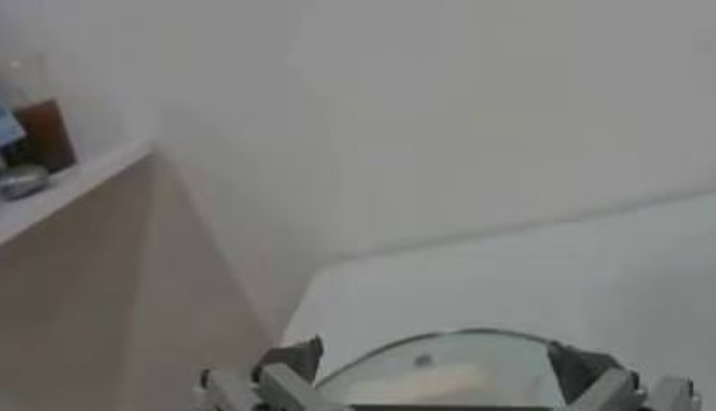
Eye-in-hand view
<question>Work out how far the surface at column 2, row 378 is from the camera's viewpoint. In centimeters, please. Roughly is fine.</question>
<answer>98</answer>
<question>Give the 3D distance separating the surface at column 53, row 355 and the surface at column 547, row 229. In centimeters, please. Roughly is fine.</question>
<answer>78</answer>
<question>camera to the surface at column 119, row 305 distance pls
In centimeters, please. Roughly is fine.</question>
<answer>87</answer>
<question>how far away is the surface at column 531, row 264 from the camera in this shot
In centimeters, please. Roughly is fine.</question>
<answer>58</answer>
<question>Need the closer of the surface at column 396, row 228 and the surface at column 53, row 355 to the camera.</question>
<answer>surface at column 396, row 228</answer>
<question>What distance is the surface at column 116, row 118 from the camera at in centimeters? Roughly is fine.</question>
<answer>74</answer>
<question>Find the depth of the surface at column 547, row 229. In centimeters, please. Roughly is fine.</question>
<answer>64</answer>
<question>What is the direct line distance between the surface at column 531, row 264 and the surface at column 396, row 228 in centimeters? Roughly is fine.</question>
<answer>19</answer>
